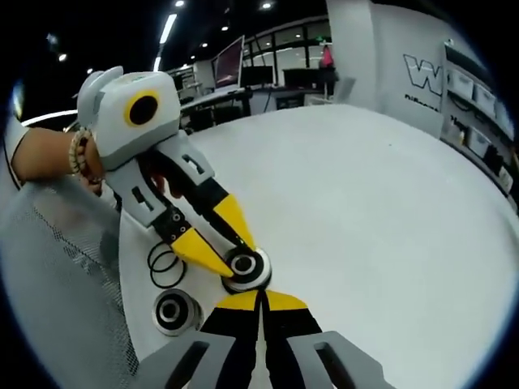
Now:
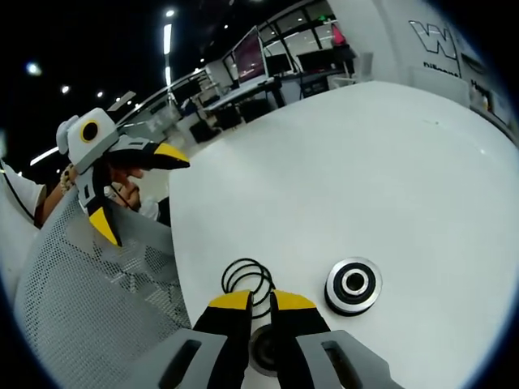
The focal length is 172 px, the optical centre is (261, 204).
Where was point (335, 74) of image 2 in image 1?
[313, 94]
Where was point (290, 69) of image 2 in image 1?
[272, 82]
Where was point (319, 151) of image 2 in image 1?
[259, 160]
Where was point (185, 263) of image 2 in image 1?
[126, 242]
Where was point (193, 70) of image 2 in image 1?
[181, 66]
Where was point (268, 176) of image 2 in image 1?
hidden
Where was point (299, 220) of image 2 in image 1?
hidden
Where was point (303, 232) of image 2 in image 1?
hidden
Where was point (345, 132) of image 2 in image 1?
[290, 146]
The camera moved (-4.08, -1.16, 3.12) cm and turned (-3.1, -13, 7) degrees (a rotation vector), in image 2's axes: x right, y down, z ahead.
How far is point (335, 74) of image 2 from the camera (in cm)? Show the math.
In image 1: (313, 94)
Lens distortion: too large to triangulate
Depth ≈ 146.5 cm
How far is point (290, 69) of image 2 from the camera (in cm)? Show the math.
In image 1: (272, 82)
Lens distortion: too large to triangulate
Depth ≈ 197.6 cm
